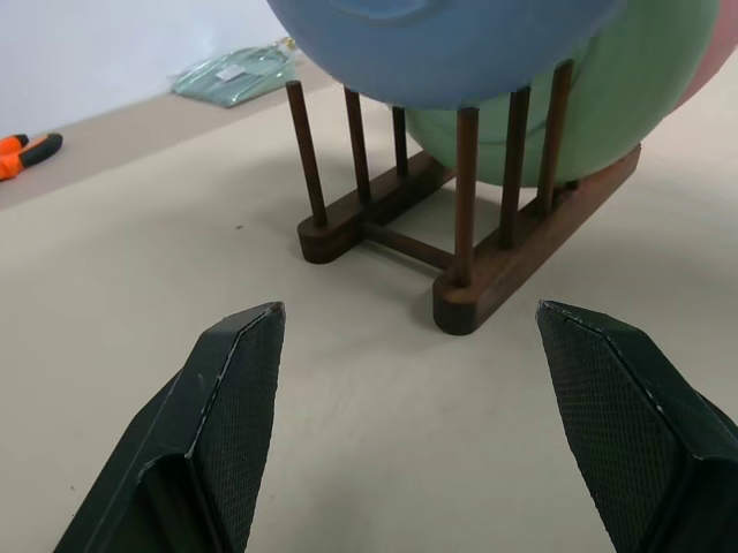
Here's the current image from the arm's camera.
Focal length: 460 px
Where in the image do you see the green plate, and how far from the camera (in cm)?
[600, 104], 21 cm
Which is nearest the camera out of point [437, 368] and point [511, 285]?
point [437, 368]
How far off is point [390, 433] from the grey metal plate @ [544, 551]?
not in view
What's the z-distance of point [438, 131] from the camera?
26 cm
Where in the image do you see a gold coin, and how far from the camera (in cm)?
no gold coin in view
